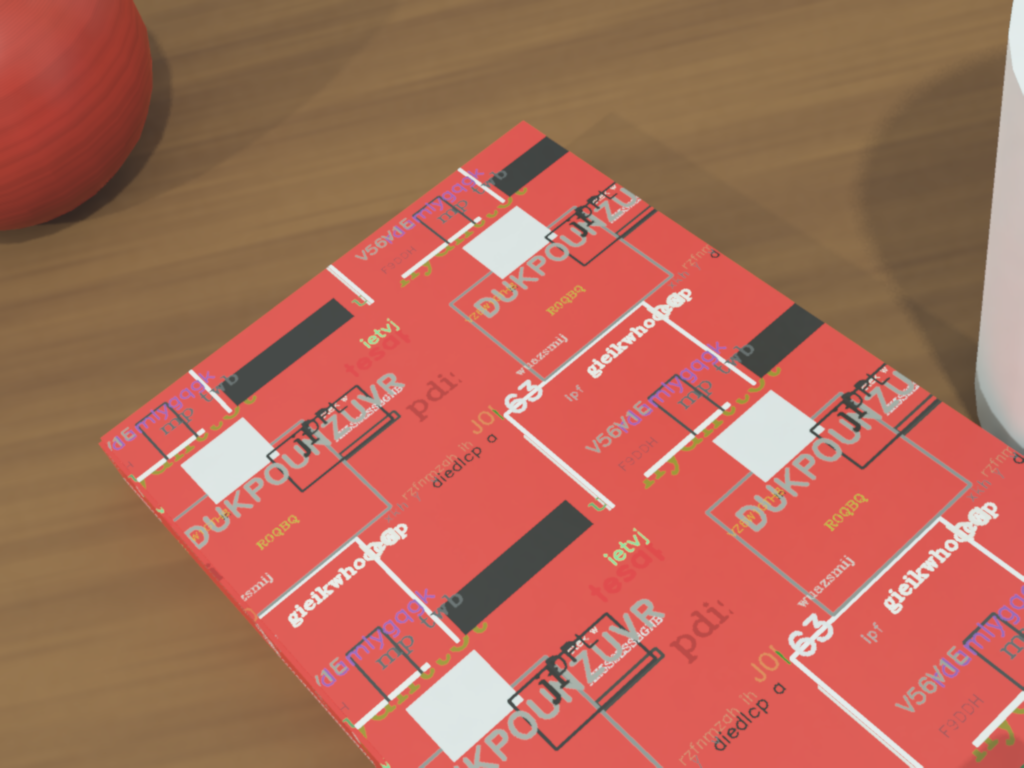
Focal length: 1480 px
- What's the distance from my viewpoint to the spot at pixel 585,582 in cm?
- 27.2cm
- depth from camera for the spot at pixel 689,694
[cm]
- 25.6cm
- farther from camera: the spot at pixel 898,713 or the spot at pixel 371,47?
- the spot at pixel 371,47
- What is the depth value of the spot at pixel 272,595 in cm?
- 28.4cm
- Tell me the distance between the camera and the spot at pixel 952,473. [cm]
- 27.2cm
